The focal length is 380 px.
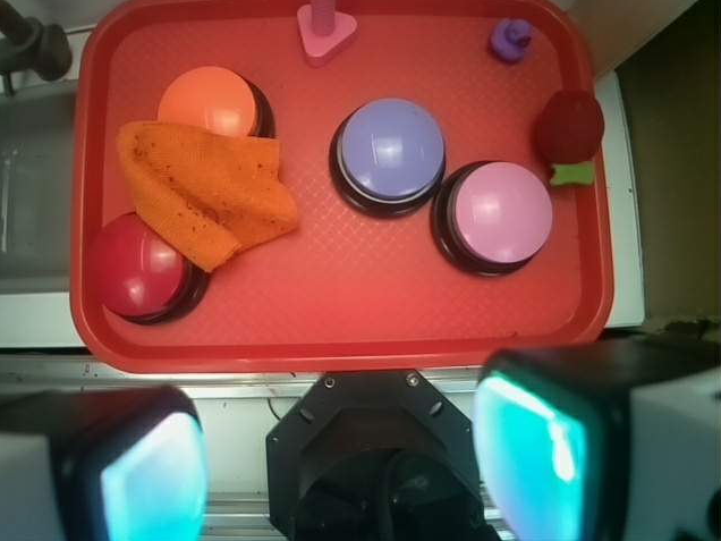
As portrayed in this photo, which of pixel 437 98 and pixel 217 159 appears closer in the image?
pixel 217 159

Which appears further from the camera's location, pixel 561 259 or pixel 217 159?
pixel 561 259

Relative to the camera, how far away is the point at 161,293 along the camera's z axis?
239 mm

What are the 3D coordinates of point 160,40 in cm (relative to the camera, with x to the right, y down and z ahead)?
(-16.0, -18.6, 28.1)

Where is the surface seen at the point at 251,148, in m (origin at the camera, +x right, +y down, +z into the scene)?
(-0.072, -0.081, 0.245)

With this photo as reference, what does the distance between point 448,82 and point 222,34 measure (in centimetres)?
18.5

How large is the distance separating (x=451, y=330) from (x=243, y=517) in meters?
0.209

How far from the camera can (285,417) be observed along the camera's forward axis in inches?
9.96

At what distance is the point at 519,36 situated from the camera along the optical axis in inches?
11.42

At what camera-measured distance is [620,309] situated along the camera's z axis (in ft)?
1.004

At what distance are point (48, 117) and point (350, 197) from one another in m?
0.259

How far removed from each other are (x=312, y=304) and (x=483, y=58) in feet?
0.797

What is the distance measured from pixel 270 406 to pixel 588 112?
0.317 metres

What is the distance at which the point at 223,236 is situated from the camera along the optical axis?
23.9 centimetres

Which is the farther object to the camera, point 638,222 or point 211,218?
point 638,222

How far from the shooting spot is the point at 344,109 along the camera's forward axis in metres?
0.290

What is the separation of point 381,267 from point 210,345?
0.139 m

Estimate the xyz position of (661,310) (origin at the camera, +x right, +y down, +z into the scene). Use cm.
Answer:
(24.5, 3.2, 29.5)

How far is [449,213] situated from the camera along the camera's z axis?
0.259 metres

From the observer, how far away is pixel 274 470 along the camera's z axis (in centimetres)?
24.4

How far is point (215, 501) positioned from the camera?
0.261m
